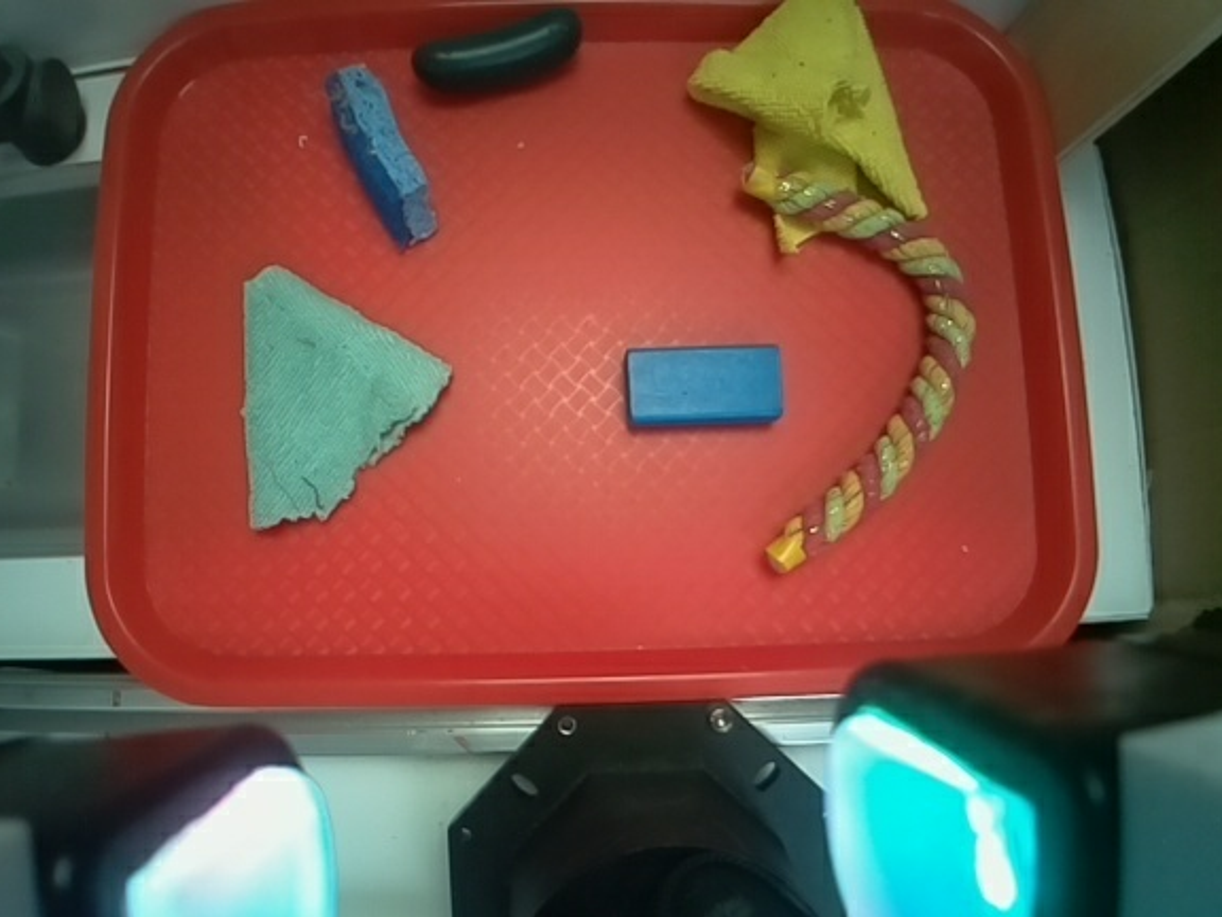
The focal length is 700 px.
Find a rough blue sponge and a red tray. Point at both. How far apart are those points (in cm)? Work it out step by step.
Rough blue sponge: pixel (378, 151), depth ≈ 26.9 cm
Red tray: pixel (556, 618), depth ≈ 28.8 cm
Difference across the image ≈ 19.8 cm
Depth difference = 28.8 - 26.9 = 1.9 cm
Straight-line distance = √(difference across the image² + depth difference²) = √(19.8² + 1.9²) = 19.9 cm
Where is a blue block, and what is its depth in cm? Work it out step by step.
Pixel: (705, 387)
Edges: (626, 387), (781, 387)
Size in the image = 781 - 626 = 155 px
Real size ≈ 6.2 cm
Distance from the camera = focal length × real size / size in the image = 700 × 6.2 / 155 = 28.0 cm
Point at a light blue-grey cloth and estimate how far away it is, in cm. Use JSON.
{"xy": [329, 395], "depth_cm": 28.8}
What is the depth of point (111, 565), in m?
0.274
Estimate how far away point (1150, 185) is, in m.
0.290
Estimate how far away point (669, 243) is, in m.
0.297
